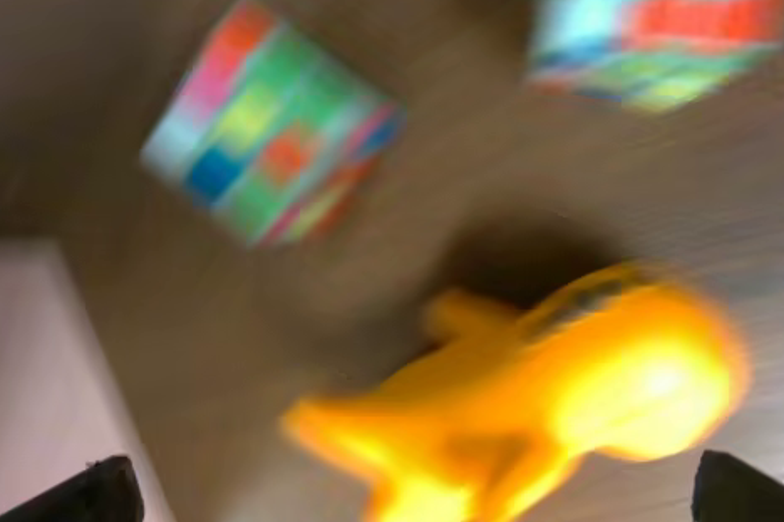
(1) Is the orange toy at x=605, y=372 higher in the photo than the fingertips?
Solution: Yes.
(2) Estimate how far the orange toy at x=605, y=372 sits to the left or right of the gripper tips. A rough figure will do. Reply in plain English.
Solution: I'd say 6 cm to the right.
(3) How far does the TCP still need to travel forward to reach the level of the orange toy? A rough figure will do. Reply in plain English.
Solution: I'd say 7 cm.
